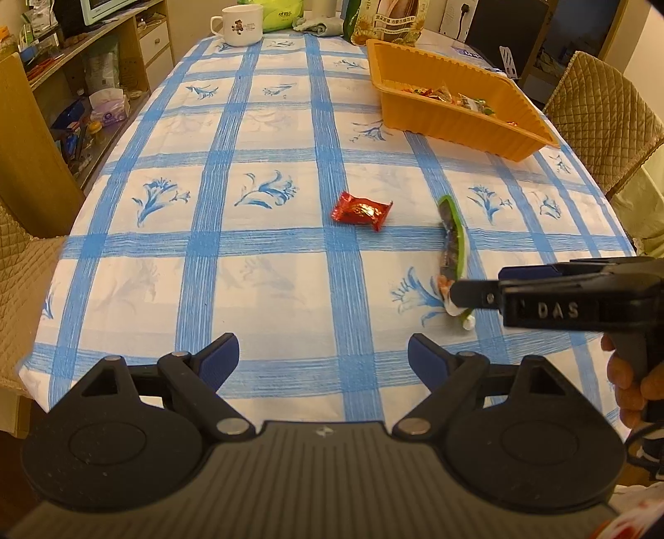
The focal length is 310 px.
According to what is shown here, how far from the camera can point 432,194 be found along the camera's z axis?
0.307 metres

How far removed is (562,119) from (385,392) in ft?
3.666

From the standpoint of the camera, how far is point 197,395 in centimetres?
7.0

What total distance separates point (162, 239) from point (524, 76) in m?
3.145

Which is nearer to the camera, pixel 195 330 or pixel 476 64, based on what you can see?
pixel 195 330

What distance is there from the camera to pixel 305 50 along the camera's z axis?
495mm

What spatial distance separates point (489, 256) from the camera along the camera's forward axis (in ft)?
0.893

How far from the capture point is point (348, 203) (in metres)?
0.269

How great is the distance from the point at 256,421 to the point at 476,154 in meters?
0.399

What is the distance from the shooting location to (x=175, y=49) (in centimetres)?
109.0

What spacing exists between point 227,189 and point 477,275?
9.82 inches

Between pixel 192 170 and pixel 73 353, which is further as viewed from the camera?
pixel 192 170

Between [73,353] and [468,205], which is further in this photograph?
[468,205]

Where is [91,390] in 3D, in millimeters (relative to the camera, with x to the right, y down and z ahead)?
(-67, 37, 64)

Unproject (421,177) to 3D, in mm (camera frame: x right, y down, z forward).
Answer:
(107, -93, 320)

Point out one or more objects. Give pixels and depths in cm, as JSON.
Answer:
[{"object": "candy", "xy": [361, 210], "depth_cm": 26.2}, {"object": "packet", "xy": [452, 248], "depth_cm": 24.1}, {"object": "snack box", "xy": [443, 119], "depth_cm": 32.9}, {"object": "white mug", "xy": [238, 27], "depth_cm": 45.8}]

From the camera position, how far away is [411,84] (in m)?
0.448

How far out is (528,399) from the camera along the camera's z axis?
60 mm
